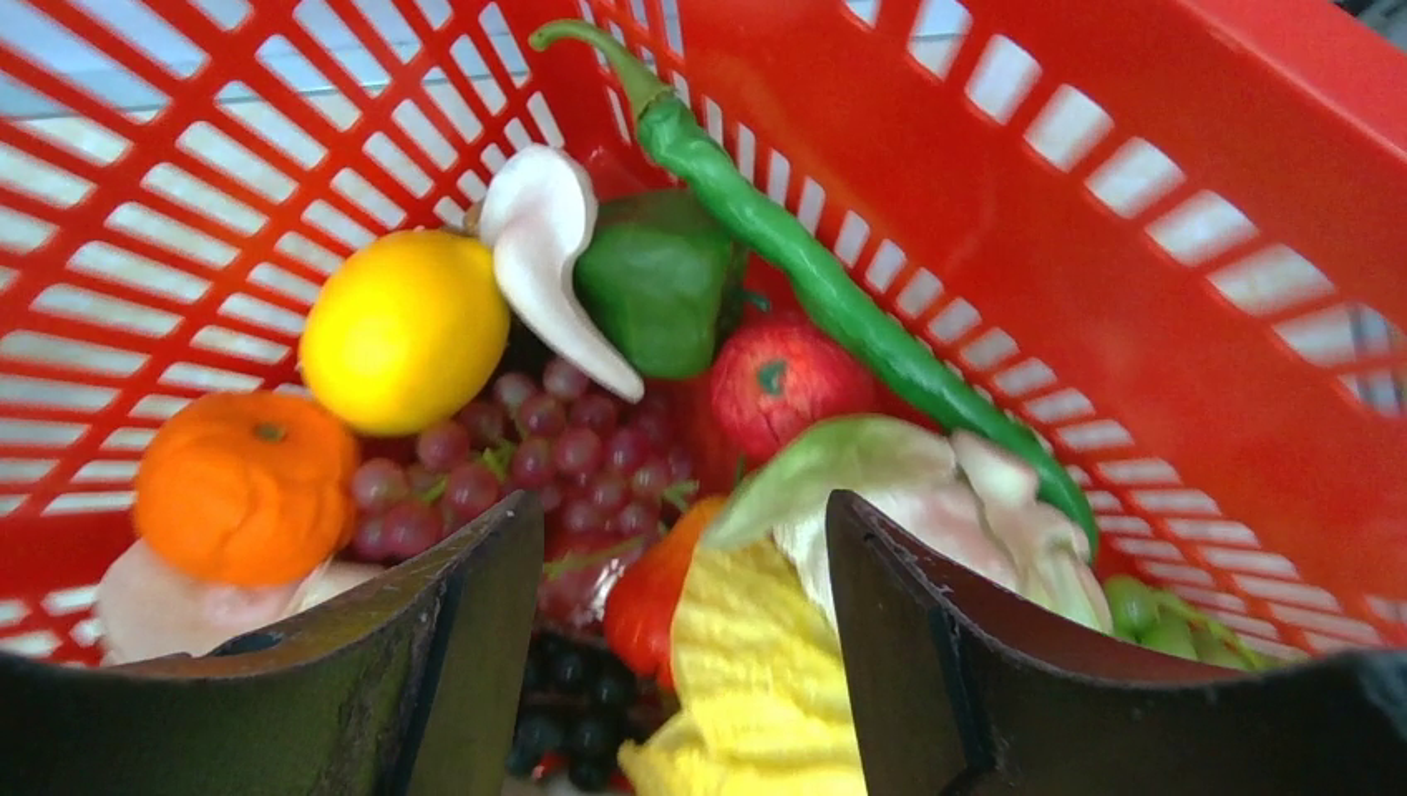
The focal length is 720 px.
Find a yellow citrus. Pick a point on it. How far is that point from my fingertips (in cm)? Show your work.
Where the fingertips would meet: pixel (684, 502), depth ≈ 14.9 cm
Yellow citrus: pixel (402, 344), depth ≈ 24.8 cm
Ahead = object depth − fingertip depth = 24.8 − 14.9 = 9.9 cm
Right of the fingertips ≈ -10.1 cm
Down from the fingertips ≈ -4.1 cm
Total distance = √(ahead² + right² + down²) = √(9.9² + (-10.1)² + (-4.1)²) = 14.7 cm
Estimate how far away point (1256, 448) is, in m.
0.174
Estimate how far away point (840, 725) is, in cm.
23.9
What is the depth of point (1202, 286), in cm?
14.4
